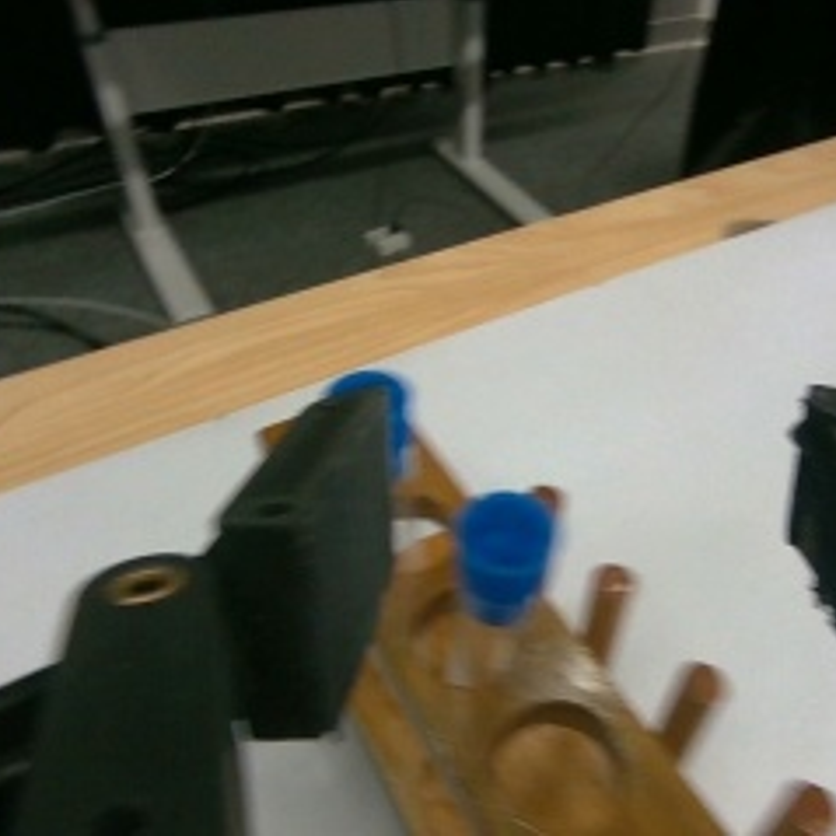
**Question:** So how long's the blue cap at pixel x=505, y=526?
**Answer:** close to 0.02 m

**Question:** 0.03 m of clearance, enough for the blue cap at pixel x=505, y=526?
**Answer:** Yes

